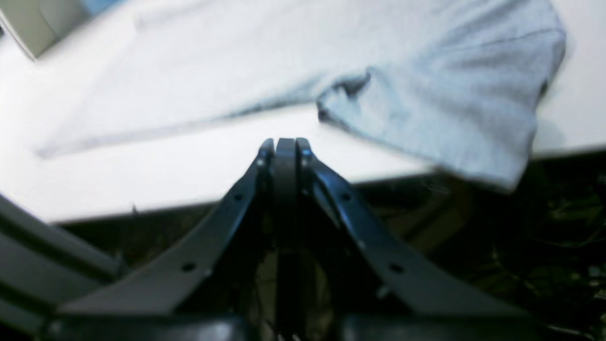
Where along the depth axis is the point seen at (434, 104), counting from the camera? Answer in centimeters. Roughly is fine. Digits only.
24

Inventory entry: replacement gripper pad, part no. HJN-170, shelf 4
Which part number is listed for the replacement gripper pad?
The part number listed is HJN-170.

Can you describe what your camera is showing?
A light blue-grey piece of fabric lies spread out with a folded-over part on a white surface, with dark gripper parts in front and a dark, blurry area beneath the surface's edge.

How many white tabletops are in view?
Just one.

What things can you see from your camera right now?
I can see pale blue-grey cloth, a white tabletop, dark gripper parts and a blurry dark area below the table.

